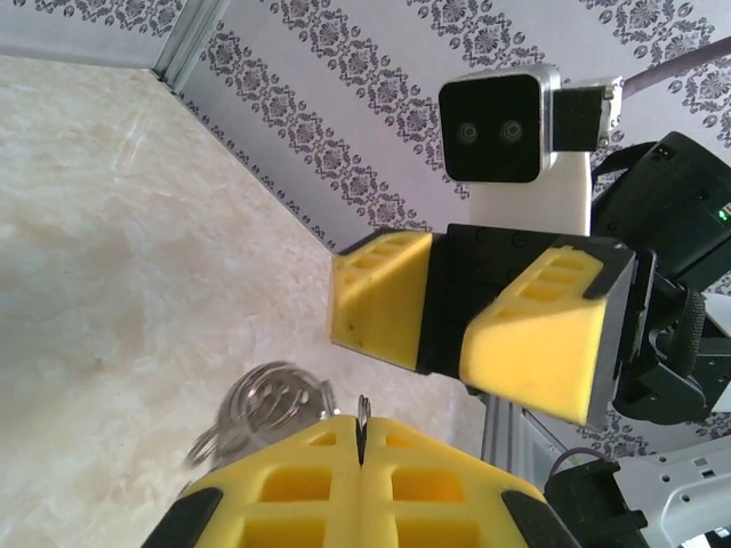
Give me the range from the camera to the surface at (631,133).
[1] 80 centimetres
[2] 160 centimetres
[3] 113 centimetres
[4] 57 centimetres
Answer: [4] 57 centimetres
which is deeper the surface at (192,248) or the surface at (573,445)
[1] the surface at (192,248)
[2] the surface at (573,445)
Answer: [2] the surface at (573,445)
Depth of the surface at (81,380) from the viewer?
[1] 15 centimetres
[2] 60 centimetres
[3] 119 centimetres
[4] 30 centimetres
Answer: [4] 30 centimetres
Camera-to-surface at (362,79) range?
[1] 65 centimetres
[2] 30 centimetres
[3] 14 centimetres
Answer: [1] 65 centimetres
Camera distance of the surface at (440,256)?
[1] 19 centimetres
[2] 2 centimetres
[3] 4 centimetres
[4] 9 centimetres
Answer: [1] 19 centimetres
Depth of the surface at (238,521) from the viewer?
[1] 2 centimetres
[2] 3 centimetres
[3] 11 centimetres
[4] 6 centimetres
Answer: [4] 6 centimetres
Any idea how far the surface at (362,79) is from the surface at (81,380)?
[1] 114 centimetres
[2] 54 centimetres
Answer: [2] 54 centimetres
